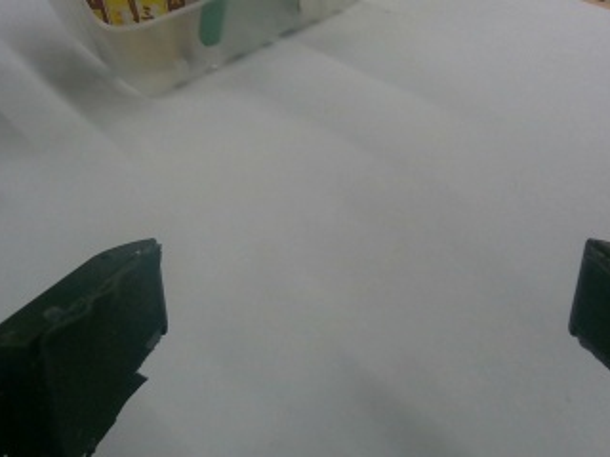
Looking through the camera, the surface at (x=225, y=238) is about 8.3 inches away.
The camera sees the bin at (x=204, y=37) at a depth of 10.7 inches.
The surface at (x=63, y=172) has a depth from the camera of 9.6 inches.
Out of the surface at (x=334, y=176) and the surface at (x=384, y=46), closest to the camera is the surface at (x=334, y=176).
Relative to the camera, the surface at (x=290, y=231) sits at a depth of 8.4 inches.
The picture puts the surface at (x=151, y=170) at a depth of 9.5 inches.
The z-distance from the camera to the surface at (x=23, y=261) is 8.2 inches.
The distance of the surface at (x=63, y=172) from the bin at (x=204, y=37) is about 4.7 inches.
